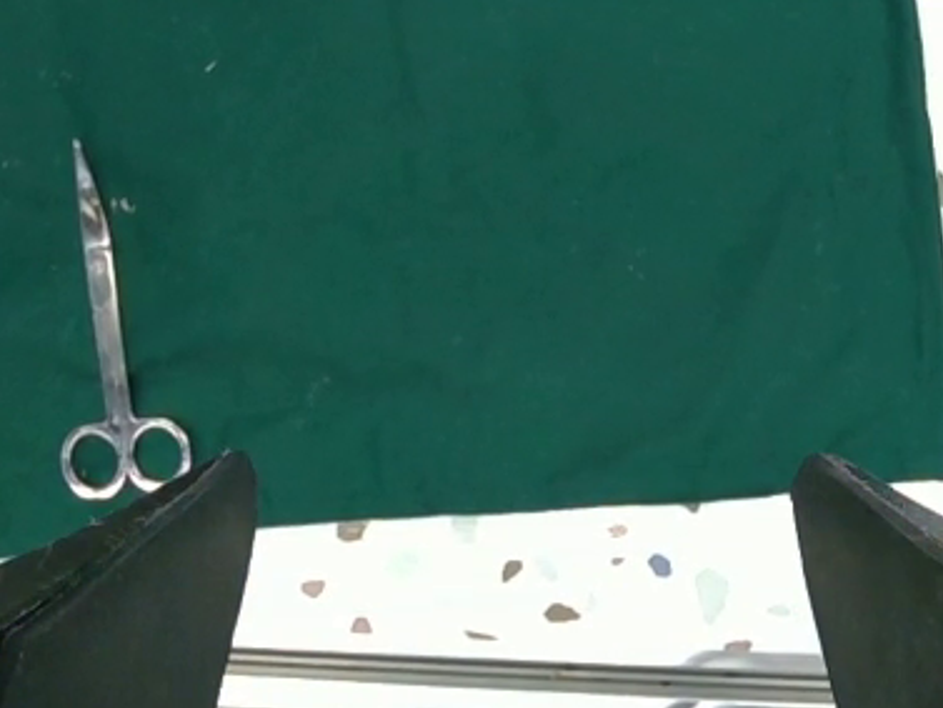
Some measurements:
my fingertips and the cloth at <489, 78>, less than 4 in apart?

no

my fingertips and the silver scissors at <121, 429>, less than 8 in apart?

no

